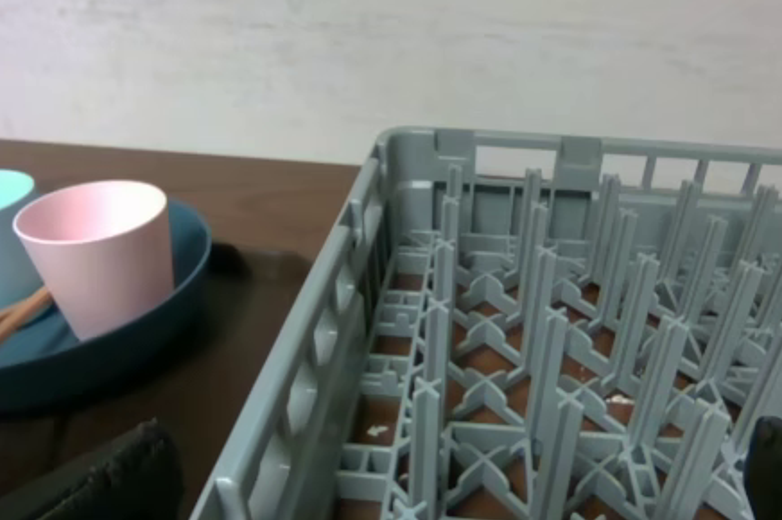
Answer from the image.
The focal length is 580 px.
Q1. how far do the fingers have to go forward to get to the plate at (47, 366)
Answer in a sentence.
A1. The gripper's remaining advance to be level with the plate at (47, 366) is 16.2 centimetres.

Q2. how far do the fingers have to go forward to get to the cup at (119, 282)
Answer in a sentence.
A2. The gripper's remaining advance to be level with the cup at (119, 282) is 20.9 centimetres.

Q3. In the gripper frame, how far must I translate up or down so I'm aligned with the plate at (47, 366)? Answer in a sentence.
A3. The up/down offset of the plate at (47, 366) from the tool axis, in the gripper's own frame, is 9.6 centimetres down.

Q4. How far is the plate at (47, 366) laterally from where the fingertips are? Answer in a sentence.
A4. The lateral offset of the plate at (47, 366) from the gripper fingertips is 19.9 centimetres left.

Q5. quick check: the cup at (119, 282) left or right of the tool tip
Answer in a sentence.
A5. To line up with the cup at (119, 282), the gripper must shift left.

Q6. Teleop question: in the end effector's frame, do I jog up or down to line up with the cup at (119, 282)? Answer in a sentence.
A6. In the gripper frame, the vertical direction toward the cup at (119, 282) is down.

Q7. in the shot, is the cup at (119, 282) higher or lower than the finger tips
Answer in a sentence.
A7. In the shot, the cup at (119, 282) appears higher than the finger tips.

